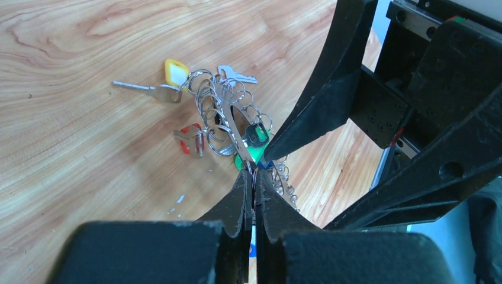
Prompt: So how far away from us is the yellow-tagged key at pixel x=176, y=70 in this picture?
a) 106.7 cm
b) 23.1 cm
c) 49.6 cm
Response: b)

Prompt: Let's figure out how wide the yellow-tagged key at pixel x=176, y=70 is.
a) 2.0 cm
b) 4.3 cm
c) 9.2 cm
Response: a)

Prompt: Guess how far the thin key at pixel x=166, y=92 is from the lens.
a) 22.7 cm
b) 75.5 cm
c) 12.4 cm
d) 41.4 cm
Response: a)

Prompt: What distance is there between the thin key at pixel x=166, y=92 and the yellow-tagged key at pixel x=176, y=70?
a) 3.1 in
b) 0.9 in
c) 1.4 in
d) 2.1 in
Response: b)

